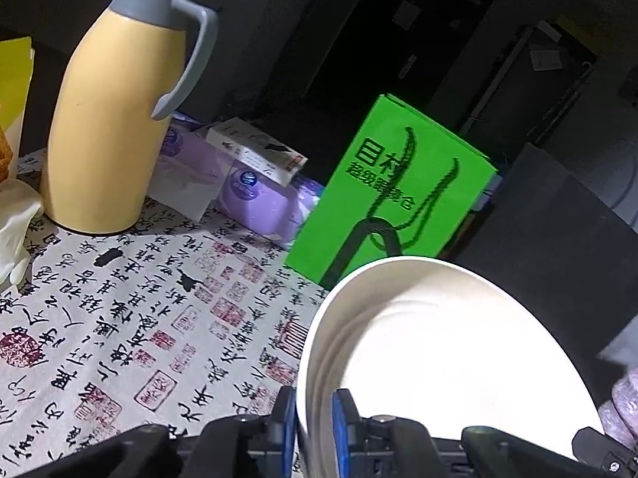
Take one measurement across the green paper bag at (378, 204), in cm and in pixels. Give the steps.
Physical size ≈ 17.6 cm
Endpoints: (332, 176), (444, 244)
Size in pixels = √((444 − 332)² + (244 − 176)²) = 131 px
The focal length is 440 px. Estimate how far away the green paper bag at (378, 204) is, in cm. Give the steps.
Depth = focal length × physical size ÷ size in pixels = 440 × 17.6 ÷ 131 = 59.1 cm
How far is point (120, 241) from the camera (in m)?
0.50
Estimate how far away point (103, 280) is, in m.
0.44
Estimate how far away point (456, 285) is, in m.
0.24
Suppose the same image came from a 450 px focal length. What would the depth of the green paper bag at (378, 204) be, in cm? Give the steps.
Depth = focal length × physical size ÷ size in pixels = 450 × 17.6 ÷ 131 = 60.5 cm
